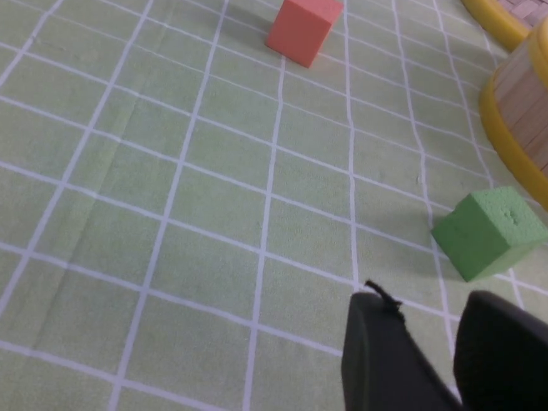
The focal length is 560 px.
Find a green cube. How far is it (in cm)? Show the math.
Location: (490, 233)
Endpoints: (450, 261), (526, 203)
Size in the image = √((526 − 450)² + (261 − 203)²) = 96 px
True size ≈ 4.8 cm
Depth = focal length × true size ÷ size in the image = 560 × 4.8 ÷ 96 = 28.0 cm
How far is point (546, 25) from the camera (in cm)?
39.8
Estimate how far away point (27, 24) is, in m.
0.315
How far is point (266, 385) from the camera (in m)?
0.216
